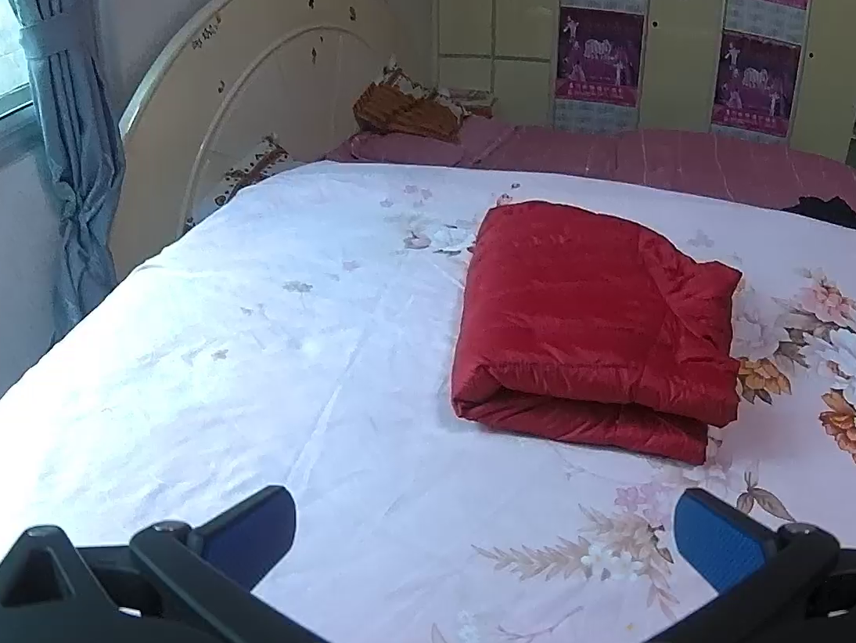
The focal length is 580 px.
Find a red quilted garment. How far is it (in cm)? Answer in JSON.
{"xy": [595, 334], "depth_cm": 43.4}
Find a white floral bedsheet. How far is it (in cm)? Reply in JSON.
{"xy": [286, 344], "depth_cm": 52.6}
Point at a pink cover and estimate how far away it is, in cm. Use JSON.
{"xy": [725, 167], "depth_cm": 176.2}
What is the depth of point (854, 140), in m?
2.51
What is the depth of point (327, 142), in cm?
164.5
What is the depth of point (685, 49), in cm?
225.2
